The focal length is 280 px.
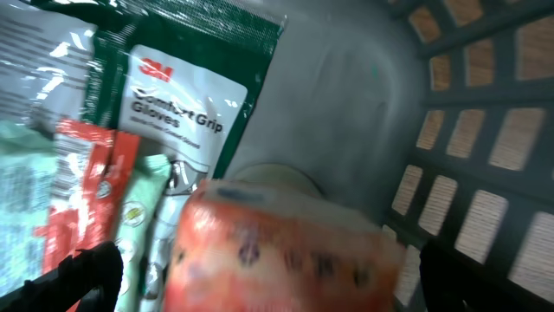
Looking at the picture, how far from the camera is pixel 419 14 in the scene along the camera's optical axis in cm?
13.1

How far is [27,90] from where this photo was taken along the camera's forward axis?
0.143m

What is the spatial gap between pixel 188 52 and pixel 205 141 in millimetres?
49

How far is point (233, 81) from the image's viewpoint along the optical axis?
15.6 cm

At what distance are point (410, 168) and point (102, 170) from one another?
0.523ft

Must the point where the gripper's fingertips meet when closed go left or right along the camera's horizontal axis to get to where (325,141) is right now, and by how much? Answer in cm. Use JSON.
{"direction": "right", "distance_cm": 2.9}

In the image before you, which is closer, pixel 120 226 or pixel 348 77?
pixel 120 226

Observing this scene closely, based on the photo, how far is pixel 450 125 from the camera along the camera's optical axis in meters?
0.133

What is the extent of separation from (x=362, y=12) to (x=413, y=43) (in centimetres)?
3.2

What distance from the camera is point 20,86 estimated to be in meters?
0.142

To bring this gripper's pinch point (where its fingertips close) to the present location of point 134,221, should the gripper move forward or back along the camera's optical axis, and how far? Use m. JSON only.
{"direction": "forward", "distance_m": 0.047}

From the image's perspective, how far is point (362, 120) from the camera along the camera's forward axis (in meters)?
0.165

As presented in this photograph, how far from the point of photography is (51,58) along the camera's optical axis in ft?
0.473

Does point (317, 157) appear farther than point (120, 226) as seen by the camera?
Yes

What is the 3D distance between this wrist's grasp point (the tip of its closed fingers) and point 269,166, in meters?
0.075

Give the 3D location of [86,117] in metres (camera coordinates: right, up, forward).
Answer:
(-0.101, 0.021, 0.147)

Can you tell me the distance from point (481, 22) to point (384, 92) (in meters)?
0.059

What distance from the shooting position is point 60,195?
5.22 inches

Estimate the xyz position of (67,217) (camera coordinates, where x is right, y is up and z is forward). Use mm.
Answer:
(-101, -29, 133)

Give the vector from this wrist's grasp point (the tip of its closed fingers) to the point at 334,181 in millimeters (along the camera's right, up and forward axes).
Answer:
(35, 19, 75)

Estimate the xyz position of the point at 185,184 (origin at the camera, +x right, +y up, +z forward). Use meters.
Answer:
(-0.051, -0.015, 0.155)

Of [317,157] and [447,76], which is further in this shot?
[317,157]

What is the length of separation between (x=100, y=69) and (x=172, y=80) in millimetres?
37

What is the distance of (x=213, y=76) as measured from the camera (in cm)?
15.4

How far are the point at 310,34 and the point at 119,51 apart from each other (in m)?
0.103
